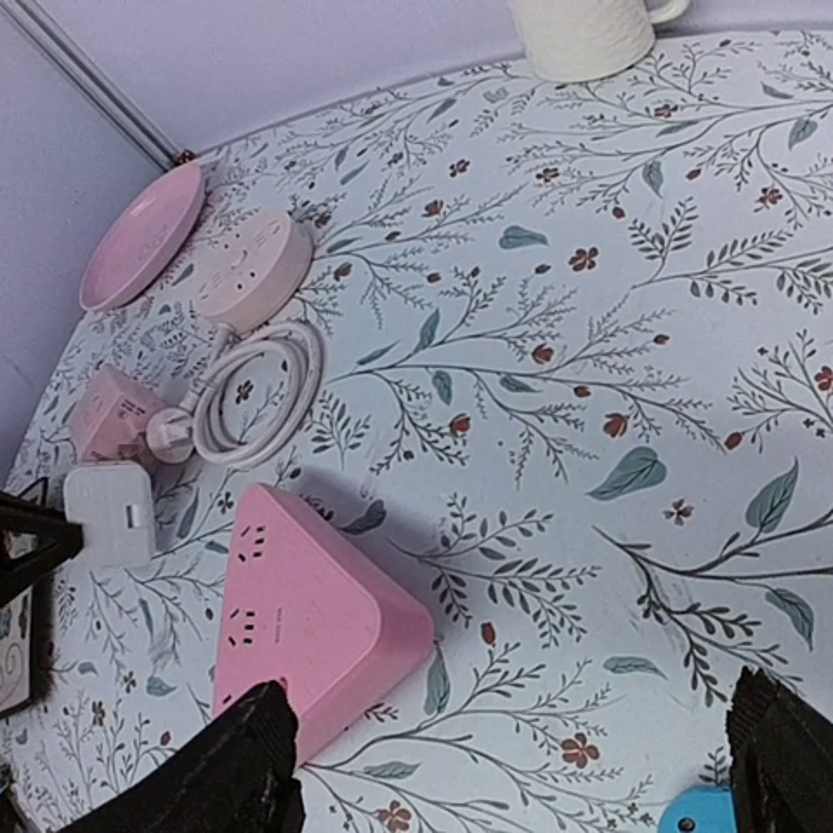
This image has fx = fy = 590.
Report the horizontal and vertical correction that brings the gripper in line with the blue plug near column 703, row 807. No need to be exact. Answer in a sentence.
Shift it 7 cm to the right and 10 cm down.
If the hand keeps moving straight where it points, how far until the fingertips are level with the blue plug near column 703, row 807? No need to be exact. Tell me briefly.
Looks like 3 cm.
